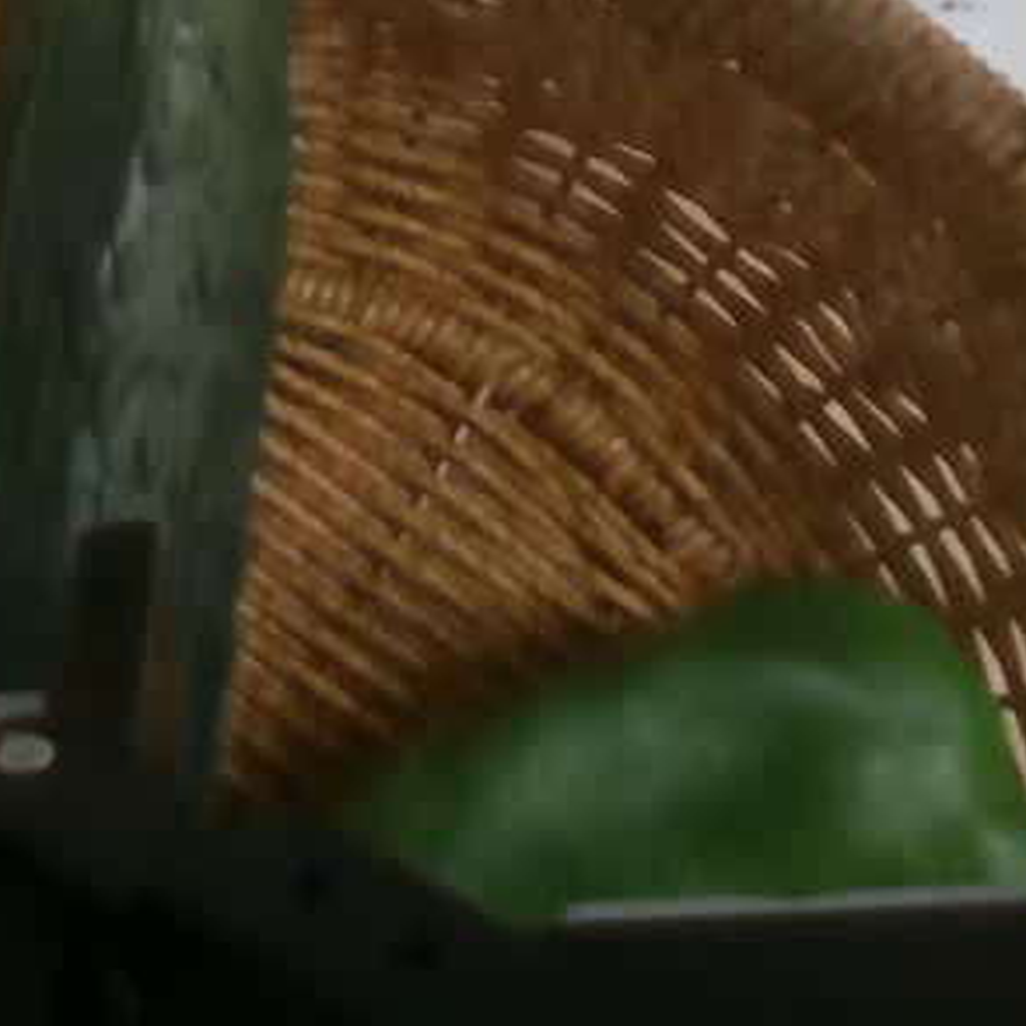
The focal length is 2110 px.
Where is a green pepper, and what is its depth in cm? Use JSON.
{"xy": [758, 758], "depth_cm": 21.9}
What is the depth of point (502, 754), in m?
0.222
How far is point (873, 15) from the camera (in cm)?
25.7
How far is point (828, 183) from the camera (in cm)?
27.4
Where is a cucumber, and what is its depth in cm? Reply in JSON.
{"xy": [131, 218], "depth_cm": 21.2}
